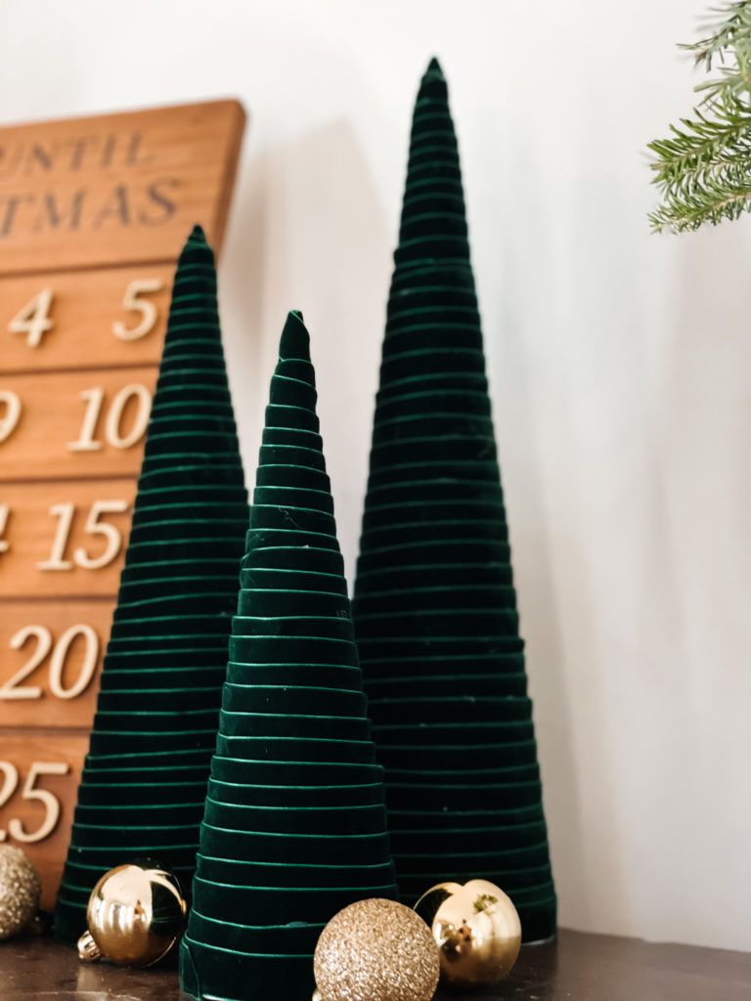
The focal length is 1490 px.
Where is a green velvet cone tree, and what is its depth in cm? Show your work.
Position in the image: (443, 571)
Edges: (430, 66), (527, 936)
Apparent span = sqrt((527 - 430)**2 + (936 - 66)**2) = 875 px
True span ~ 42.9 cm
Depth = focal length * true span / apparent span = 1490 * 42.9 / 875 = 73.1 cm
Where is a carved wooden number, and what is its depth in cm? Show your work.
Position in the image: (113, 417)
Edges: (68, 447), (151, 394)
Apparent span = sqrt((151 - 68)**2 + (447 - 394)**2) = 98 px
True span ~ 5.6 cm
Depth = focal length * true span / apparent span = 1490 * 5.6 / 98 = 85.1 cm
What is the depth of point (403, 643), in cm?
72.7
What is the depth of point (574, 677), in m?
0.81
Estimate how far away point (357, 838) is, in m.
0.64
